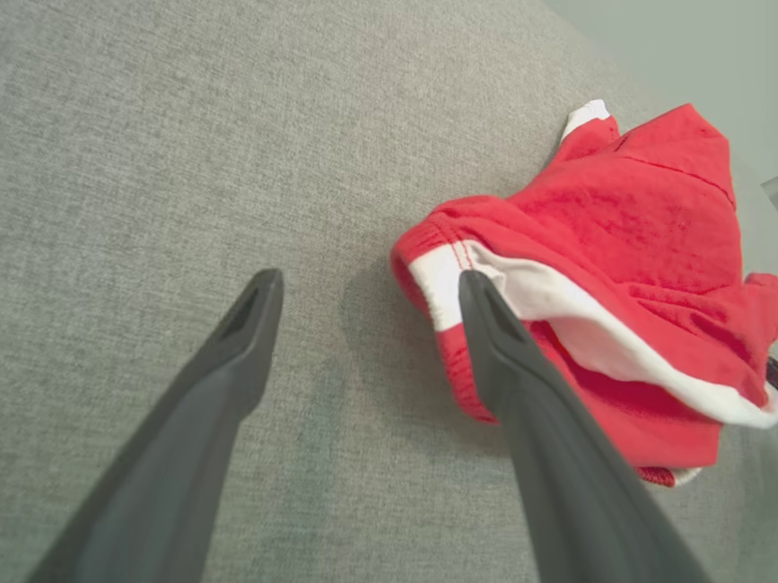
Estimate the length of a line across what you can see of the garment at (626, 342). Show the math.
Real size ≈ 13.1 cm
Edge pixels: (542, 171), (692, 475)
Size in pixels = sqrt((692 - 542)^2 + (475 - 171)^2) = 339 px
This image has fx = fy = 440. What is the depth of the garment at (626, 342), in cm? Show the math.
Depth = focal length * real size / size in pixels = 440 * 13.1 / 339 = 17.0 cm
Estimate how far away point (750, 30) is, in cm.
64.2
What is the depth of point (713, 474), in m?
0.23
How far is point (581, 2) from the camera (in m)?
0.64
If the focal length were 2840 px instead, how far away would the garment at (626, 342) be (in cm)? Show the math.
Depth = focal length * real size / size in pixels = 2840 * 13.1 / 339 = 109.7 cm
